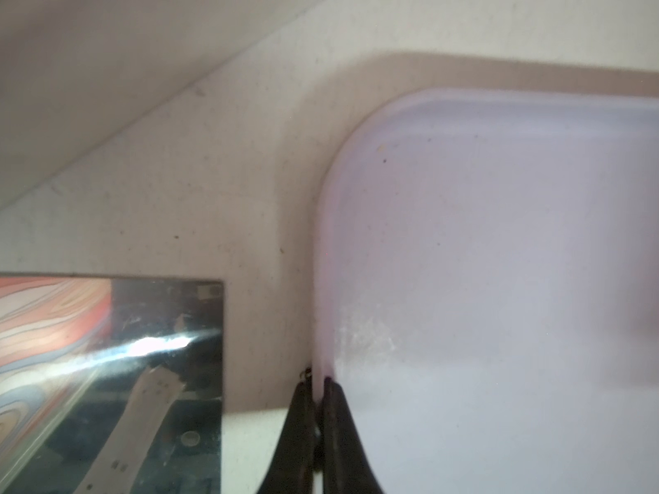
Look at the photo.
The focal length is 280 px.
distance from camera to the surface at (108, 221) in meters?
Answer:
I'd estimate 0.070 meters.
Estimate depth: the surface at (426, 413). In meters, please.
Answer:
0.107 meters or so.
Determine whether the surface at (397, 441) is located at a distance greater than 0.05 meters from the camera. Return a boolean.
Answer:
True
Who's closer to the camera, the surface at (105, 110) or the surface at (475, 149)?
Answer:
The surface at (105, 110) is closest.
